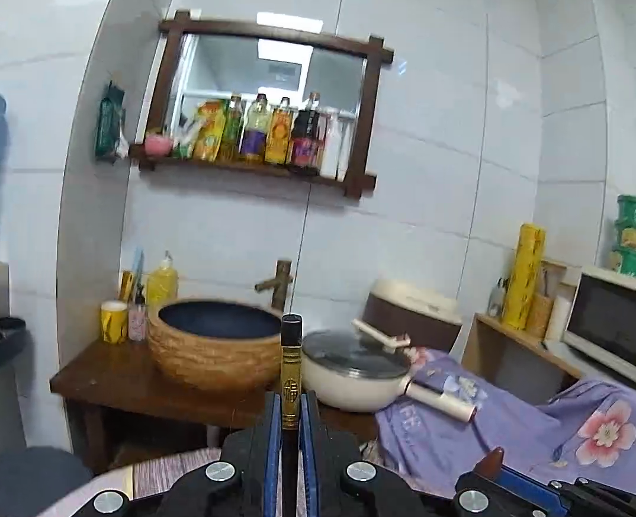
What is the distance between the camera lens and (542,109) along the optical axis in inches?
48.36

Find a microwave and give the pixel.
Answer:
(630, 324)

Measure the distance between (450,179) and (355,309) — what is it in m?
0.572

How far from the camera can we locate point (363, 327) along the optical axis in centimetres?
88.4

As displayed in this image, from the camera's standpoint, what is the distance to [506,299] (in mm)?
1150

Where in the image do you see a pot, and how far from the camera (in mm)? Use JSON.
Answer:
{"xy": [352, 369], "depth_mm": 770}

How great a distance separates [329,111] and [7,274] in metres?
1.033

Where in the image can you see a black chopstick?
[290,378]

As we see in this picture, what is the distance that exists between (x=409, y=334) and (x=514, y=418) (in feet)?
1.238

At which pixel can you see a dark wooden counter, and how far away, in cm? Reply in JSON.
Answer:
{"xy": [115, 384], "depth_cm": 71.4}

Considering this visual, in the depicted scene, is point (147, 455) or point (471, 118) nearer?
point (147, 455)

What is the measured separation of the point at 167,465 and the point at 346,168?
0.935m

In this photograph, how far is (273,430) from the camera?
94mm

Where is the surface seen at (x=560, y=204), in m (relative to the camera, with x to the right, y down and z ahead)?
(0.894, -0.229, 1.118)

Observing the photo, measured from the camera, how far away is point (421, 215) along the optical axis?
121.0 cm

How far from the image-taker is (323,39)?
3.419 feet

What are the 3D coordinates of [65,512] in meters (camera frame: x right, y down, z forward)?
(-0.344, 0.335, 0.312)

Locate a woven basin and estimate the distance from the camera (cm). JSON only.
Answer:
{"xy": [213, 342], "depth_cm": 72.3}

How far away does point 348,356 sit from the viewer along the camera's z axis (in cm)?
83.0

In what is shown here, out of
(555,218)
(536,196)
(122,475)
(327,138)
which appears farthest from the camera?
(536,196)

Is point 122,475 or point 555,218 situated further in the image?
point 555,218

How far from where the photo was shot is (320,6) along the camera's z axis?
1.071m
